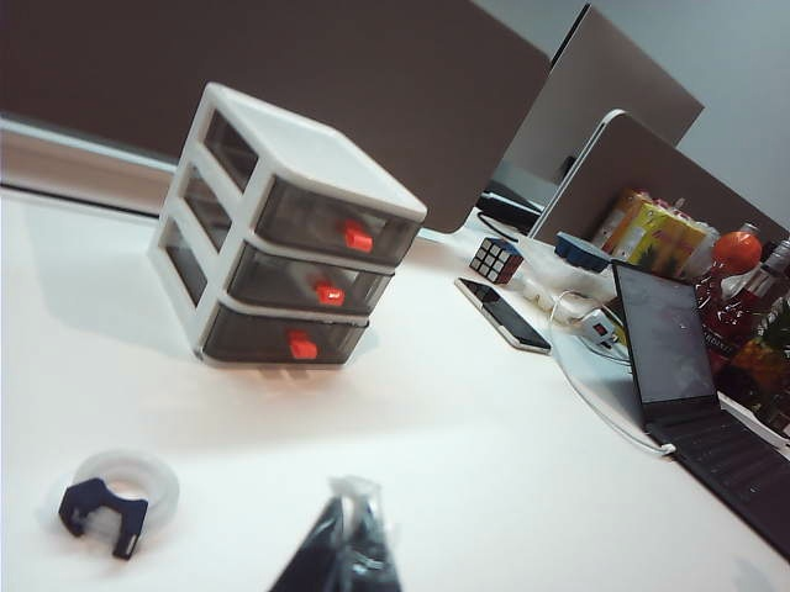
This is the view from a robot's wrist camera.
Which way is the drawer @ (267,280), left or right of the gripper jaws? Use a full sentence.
To bring the tool in line with the drawer @ (267,280), nudge it left.
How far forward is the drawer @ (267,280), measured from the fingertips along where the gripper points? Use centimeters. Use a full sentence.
Only counting the approach direction, the drawer @ (267,280) is forward of the fingertip plane by 28.0 cm.
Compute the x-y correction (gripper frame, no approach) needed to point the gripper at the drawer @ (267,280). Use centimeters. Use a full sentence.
The sideways and vertical offset from the gripper's axis to the drawer @ (267,280) is 8.9 cm left and 9.8 cm down.
